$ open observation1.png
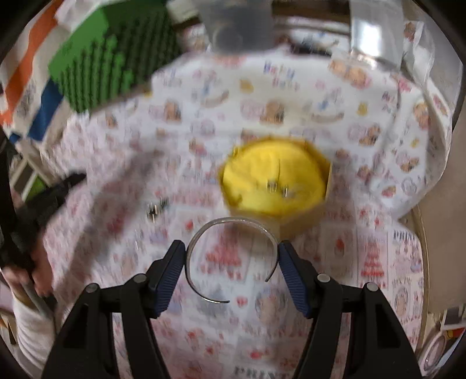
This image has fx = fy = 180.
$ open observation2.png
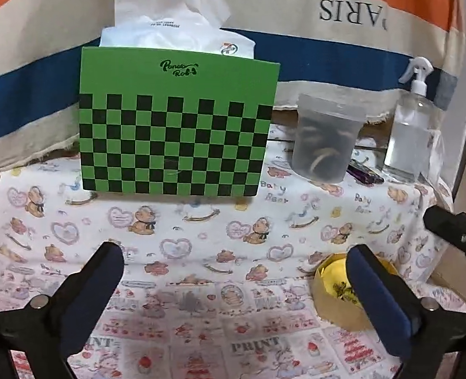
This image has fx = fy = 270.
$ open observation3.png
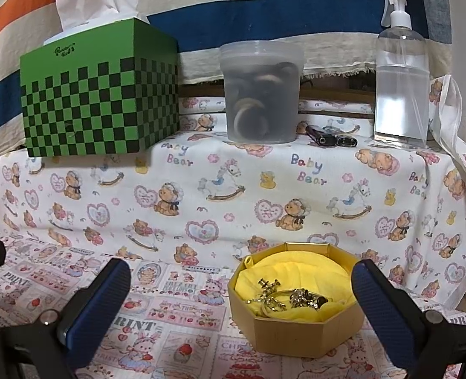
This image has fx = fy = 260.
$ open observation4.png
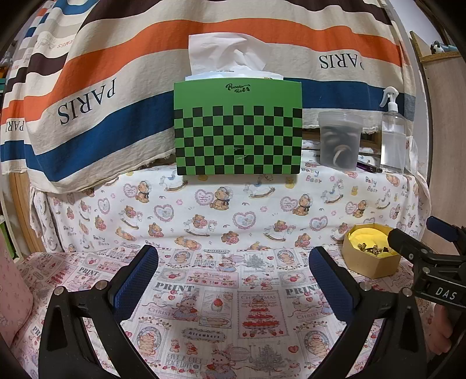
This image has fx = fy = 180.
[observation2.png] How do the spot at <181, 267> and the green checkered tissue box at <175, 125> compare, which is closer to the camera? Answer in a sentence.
It looks like the green checkered tissue box at <175, 125> is nearer.
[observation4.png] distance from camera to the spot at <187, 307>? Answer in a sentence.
It's roughly 0.178 meters from the lens.
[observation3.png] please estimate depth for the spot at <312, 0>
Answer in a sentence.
I'd say 0.240 meters.
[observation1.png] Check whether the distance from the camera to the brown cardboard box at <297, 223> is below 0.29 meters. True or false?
true
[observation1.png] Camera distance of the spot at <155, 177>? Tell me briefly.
0.271 meters.
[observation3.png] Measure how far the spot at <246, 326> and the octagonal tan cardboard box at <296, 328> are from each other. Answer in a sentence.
The distance is about 0.046 meters.
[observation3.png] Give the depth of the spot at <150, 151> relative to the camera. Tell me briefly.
Maybe 0.261 meters.
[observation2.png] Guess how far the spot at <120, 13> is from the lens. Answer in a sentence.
It's 0.225 meters away.
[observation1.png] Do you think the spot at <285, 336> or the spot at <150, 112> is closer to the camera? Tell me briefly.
The spot at <285, 336>, I think.
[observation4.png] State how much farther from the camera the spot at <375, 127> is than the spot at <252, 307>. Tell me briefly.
About 0.114 meters further away.
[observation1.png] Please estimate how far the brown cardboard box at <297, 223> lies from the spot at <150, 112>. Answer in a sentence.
They're about 0.238 meters apart.
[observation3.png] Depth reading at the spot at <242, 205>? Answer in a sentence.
Its depth is about 0.269 meters.
